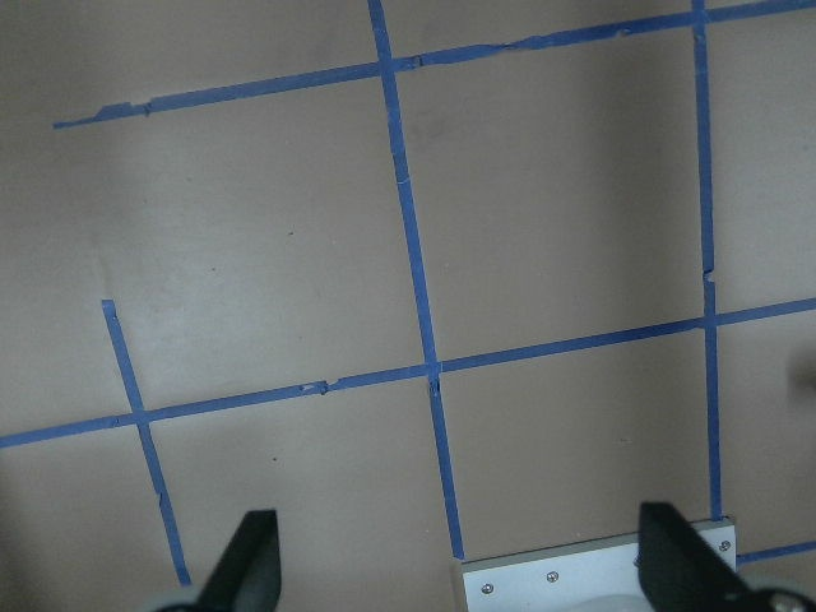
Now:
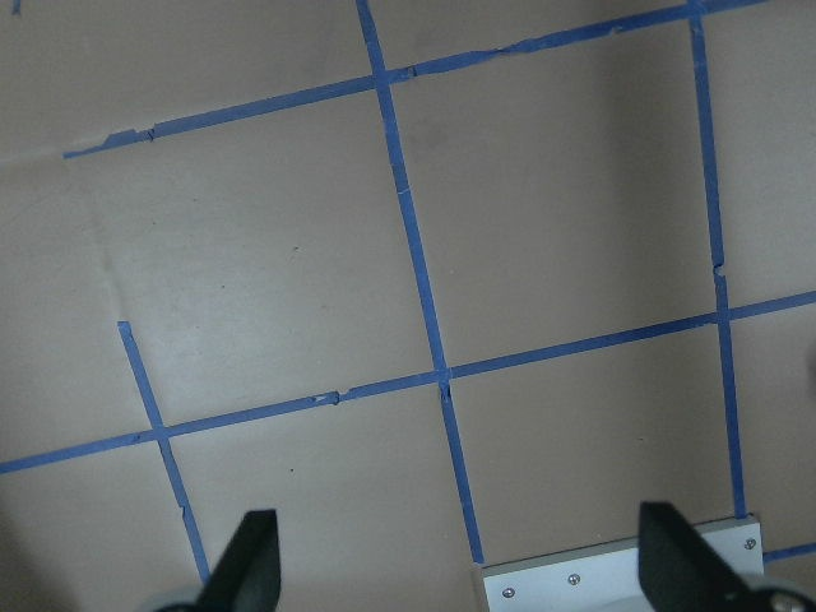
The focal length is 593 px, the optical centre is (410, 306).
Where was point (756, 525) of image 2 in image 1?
[731, 528]
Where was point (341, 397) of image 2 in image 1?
[329, 386]
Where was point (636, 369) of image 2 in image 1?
[624, 370]
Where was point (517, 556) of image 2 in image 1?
[497, 553]
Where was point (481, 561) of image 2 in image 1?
[461, 557]
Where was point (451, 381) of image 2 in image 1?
[441, 375]
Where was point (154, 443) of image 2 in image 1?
[134, 427]
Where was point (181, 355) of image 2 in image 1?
[166, 337]
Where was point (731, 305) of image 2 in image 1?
[718, 310]
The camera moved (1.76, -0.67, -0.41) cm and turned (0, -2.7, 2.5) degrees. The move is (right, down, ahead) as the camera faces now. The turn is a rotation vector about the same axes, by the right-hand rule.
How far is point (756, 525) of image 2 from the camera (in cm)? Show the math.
In image 1: (731, 528)
Lens distortion: small
Corrected for the turn = (731, 528) rotated by (0, 2.7, -2.5) degrees = (778, 519)
Parallax in x = 778 - 756 = 22 px
Pixels from centre = 778 - 410 = 368 px
Depth = (focal length * move right - pixels from centre * move ahead) / parallax = (593 * 1.76 - 368 * (-0.41)) / 22 = (1043.68 - (-150.88)) / 22 = 1194.56 / 22 = 54.3 cm
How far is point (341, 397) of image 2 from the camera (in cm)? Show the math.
In image 1: (329, 386)
Lens distortion: small
Corrected for the turn = (329, 386) rotated by (0, 2.7, -2.5) degrees = (361, 388)
Parallax in x = 361 - 341 = 20 px
Pixels from centre = 361 - 410 = -49 px
Depth = (focal length * move right - pixels from centre * move ahead) / parallax = (593 * 1.76 - (-49) * (-0.41)) / 20 = (1043.68 - 20.09) / 20 = 1023.59 / 20 = 51.2 cm
